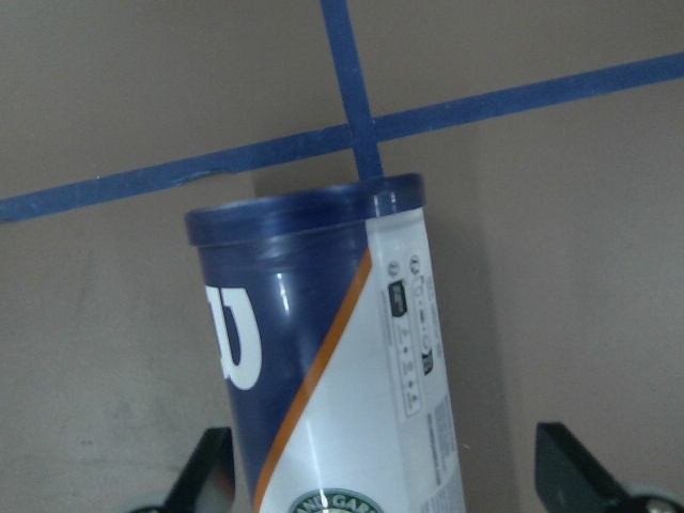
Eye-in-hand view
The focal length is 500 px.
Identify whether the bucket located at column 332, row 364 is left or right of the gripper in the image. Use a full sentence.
Relative to my fingers, the bucket located at column 332, row 364 is on my left.
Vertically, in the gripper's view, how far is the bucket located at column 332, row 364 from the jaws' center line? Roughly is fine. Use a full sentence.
In the tool frame, the up-or-down offset from the tool line to the bucket located at column 332, row 364 is 0.03 m up.
